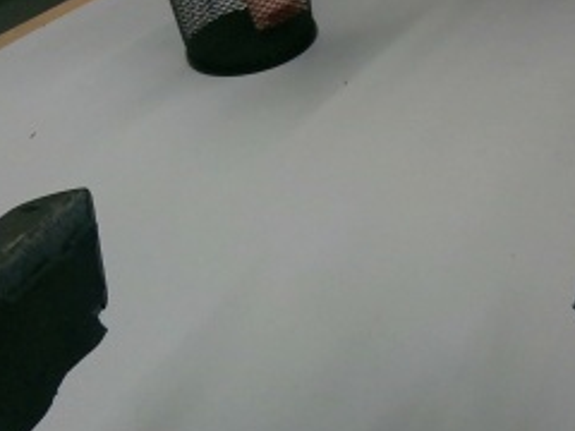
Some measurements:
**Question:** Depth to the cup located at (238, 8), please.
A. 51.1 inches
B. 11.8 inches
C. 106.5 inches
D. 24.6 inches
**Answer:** B

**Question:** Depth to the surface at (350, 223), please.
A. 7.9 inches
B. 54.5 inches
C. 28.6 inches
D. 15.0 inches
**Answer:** A

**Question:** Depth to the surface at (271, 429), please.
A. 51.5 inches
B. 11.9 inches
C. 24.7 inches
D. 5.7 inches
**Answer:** D

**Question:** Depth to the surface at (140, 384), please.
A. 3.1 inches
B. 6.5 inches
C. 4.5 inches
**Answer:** B

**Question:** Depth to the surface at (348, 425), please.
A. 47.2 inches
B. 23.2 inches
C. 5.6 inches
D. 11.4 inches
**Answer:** C

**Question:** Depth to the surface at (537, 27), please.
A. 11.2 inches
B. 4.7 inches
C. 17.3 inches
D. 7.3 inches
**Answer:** A

